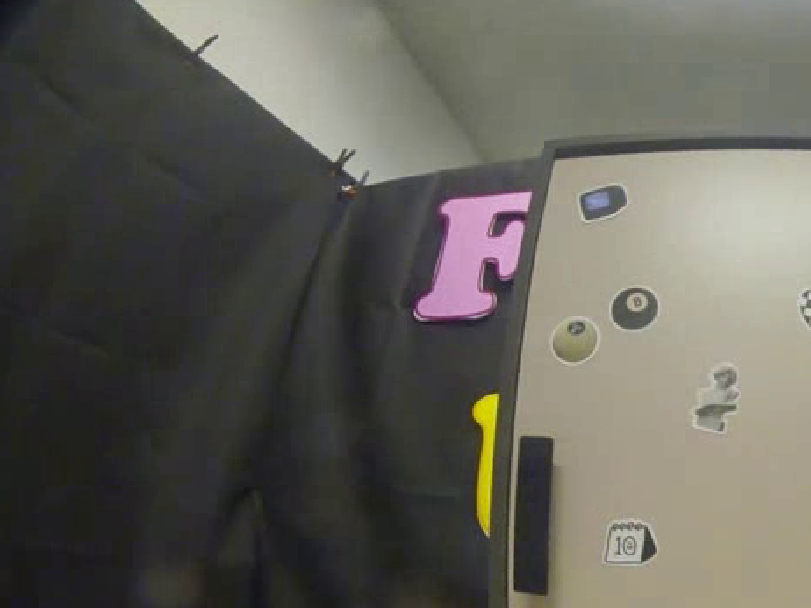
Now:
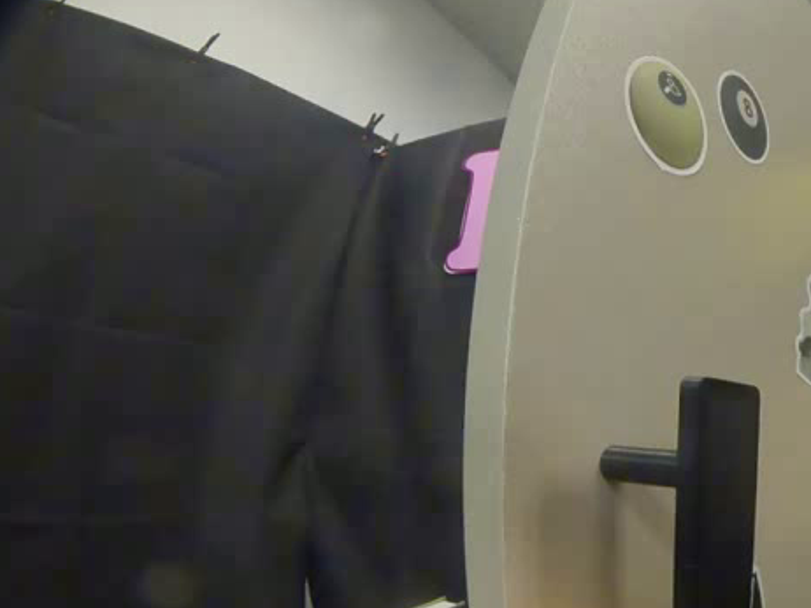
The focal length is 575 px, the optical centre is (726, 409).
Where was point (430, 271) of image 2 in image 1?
[399, 316]
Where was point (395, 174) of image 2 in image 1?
[365, 214]
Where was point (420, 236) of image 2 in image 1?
[389, 279]
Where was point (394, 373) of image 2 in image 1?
[352, 404]
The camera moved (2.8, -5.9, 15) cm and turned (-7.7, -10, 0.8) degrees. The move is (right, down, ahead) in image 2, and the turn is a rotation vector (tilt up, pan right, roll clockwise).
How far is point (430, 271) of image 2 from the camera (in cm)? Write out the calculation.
Match in image 1: (399, 316)
Lens distortion: too large to triangulate
Depth by eye ≈ 80.9 cm
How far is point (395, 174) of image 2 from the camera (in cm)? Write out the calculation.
Match in image 1: (365, 214)
Lens distortion: too large to triangulate
Depth by eye ≈ 84.9 cm
